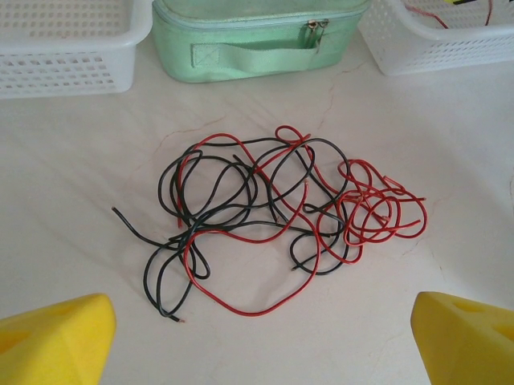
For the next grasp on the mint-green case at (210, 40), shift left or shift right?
I'm going with left.
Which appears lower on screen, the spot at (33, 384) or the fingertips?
In the picture, the spot at (33, 384) appears lower than the fingertips.
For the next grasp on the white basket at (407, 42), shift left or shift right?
I'm going with right.
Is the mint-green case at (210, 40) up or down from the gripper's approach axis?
Move the gripper up.
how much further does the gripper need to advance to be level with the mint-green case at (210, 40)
29.8 cm in the pointing direction.
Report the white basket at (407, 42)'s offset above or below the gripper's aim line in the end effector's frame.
Move the gripper 7.2 cm up.
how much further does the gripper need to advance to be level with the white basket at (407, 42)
34.2 cm.
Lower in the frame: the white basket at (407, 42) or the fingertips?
The fingertips are lower in the frame.
